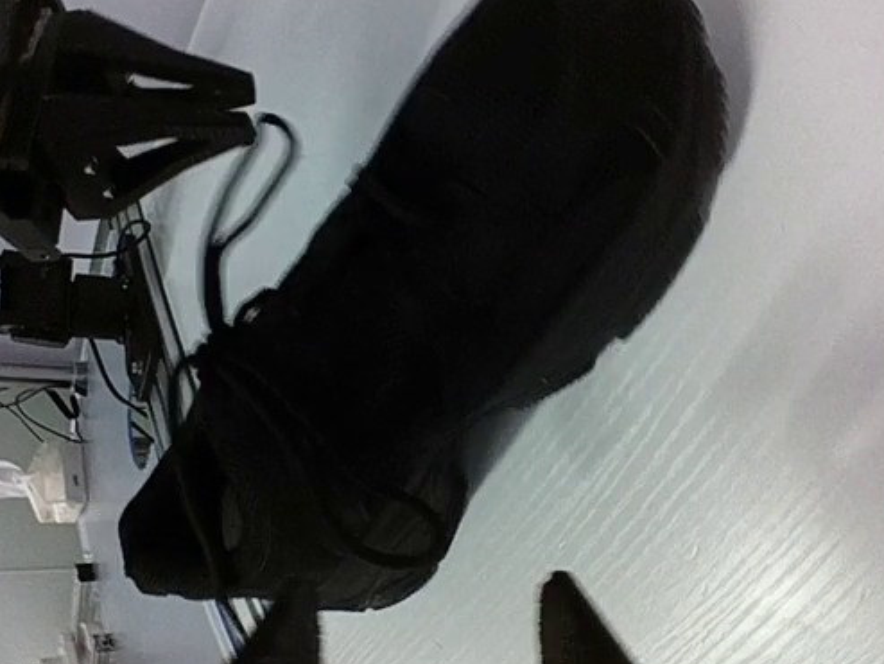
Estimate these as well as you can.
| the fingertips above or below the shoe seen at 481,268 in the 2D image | below |
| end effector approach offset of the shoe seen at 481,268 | 7.2 cm |
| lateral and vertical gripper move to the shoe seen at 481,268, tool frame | 1.0 cm to the right / 2.6 cm up |
